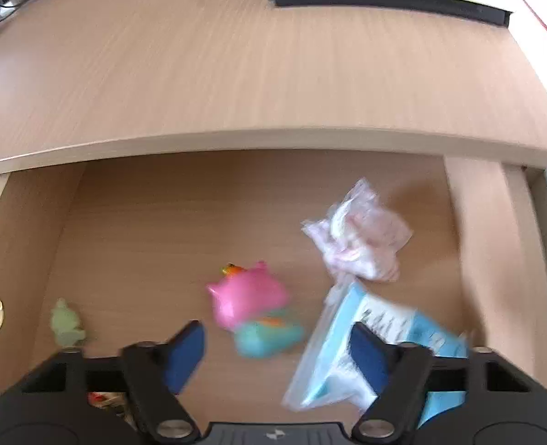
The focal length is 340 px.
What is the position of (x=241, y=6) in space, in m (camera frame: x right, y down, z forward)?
(-0.029, -0.201, 0.281)

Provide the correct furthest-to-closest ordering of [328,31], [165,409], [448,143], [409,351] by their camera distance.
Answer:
[328,31], [448,143], [409,351], [165,409]

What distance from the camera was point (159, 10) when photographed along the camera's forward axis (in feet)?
1.022

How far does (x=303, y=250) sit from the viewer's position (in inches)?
11.82

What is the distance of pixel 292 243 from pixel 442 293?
13.6cm

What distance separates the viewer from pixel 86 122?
229 millimetres

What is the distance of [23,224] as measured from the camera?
27.7 cm

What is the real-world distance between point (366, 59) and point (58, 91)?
0.271 metres

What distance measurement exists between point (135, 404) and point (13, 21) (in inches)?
33.35

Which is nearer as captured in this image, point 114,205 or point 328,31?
point 328,31

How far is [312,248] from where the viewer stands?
301 millimetres

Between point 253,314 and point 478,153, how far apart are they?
194 millimetres

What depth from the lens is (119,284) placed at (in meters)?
0.306

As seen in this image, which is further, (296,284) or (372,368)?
(296,284)

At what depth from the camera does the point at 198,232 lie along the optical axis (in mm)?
324

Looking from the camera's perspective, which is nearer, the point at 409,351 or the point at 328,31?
the point at 409,351

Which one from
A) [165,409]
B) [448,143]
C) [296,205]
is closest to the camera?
[165,409]

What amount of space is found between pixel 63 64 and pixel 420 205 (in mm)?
393

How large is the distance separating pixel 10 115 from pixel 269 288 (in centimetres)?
32.2

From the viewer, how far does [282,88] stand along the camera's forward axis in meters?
0.215

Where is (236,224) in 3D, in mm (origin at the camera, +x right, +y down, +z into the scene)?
(-34, 2, 322)

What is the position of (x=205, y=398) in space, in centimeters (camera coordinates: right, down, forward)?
(-5.2, 13.4, 24.3)

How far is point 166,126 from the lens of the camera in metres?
0.210
